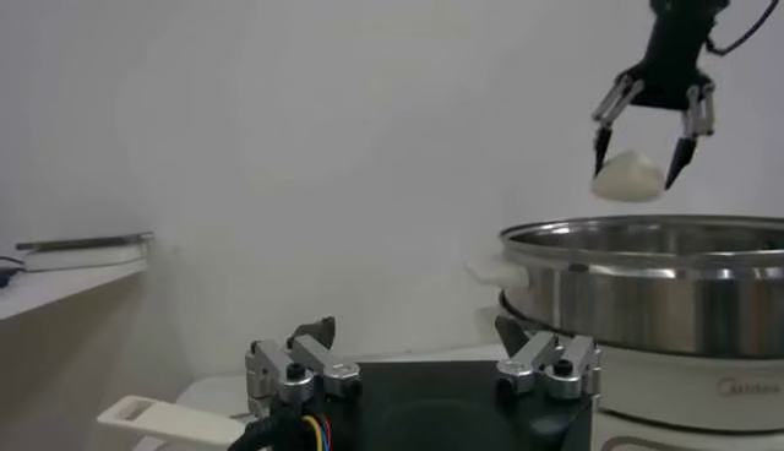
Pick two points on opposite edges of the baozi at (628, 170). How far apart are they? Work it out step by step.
Physical span: about 5.8 cm
Edge pixels: (626, 201), (630, 151)
Span in the image = sqrt((630 - 626)^2 + (201 - 151)^2) = 50 px
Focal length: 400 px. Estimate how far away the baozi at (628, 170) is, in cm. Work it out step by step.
Depth = focal length * physical span / span in the image = 400 * 5.8 / 50 = 46.4 cm
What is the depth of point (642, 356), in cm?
28.1
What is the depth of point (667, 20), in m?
0.39
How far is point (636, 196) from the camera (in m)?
0.45
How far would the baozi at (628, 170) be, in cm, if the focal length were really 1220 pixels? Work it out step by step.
Depth = focal length * physical span / span in the image = 1220 * 5.8 / 50 = 141.5 cm
